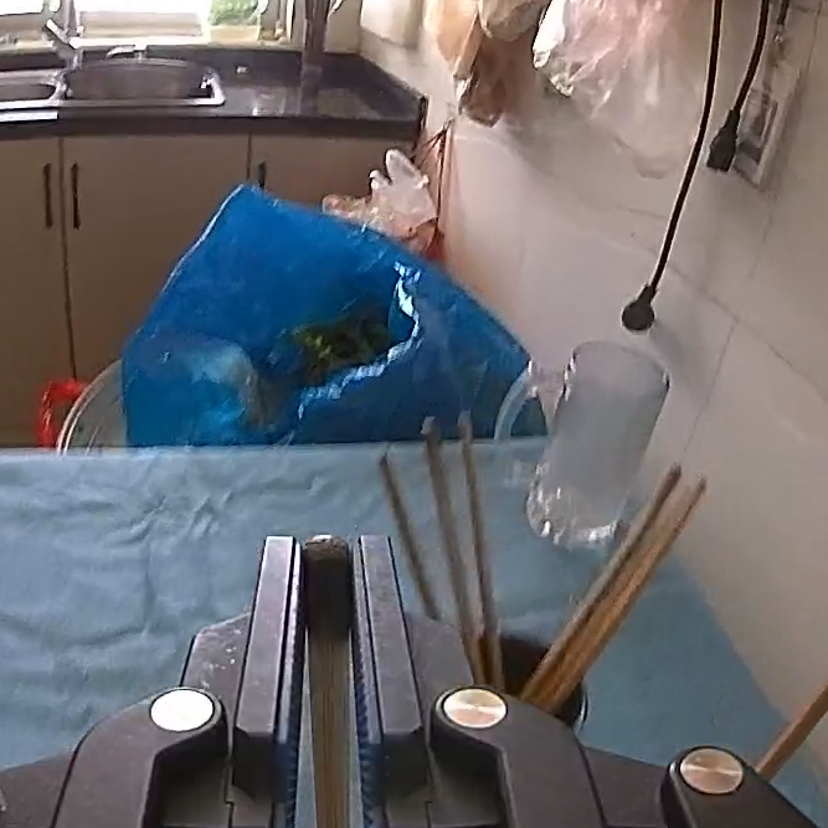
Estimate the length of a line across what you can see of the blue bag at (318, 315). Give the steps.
Physical span ≈ 39.9 cm
Edge pixels: (148, 315), (492, 315)
Apparent span = 492 − 148 = 344 px
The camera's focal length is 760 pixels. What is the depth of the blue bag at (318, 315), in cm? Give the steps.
Depth = focal length × physical span ÷ apparent span = 760 × 39.9 ÷ 344 = 88.2 cm
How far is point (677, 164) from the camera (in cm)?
68.1
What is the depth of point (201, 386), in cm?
84.4
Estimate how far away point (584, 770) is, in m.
0.07
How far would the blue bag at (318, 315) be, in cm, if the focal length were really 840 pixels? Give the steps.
Depth = focal length × physical span ÷ apparent span = 840 × 39.9 ÷ 344 = 97.4 cm
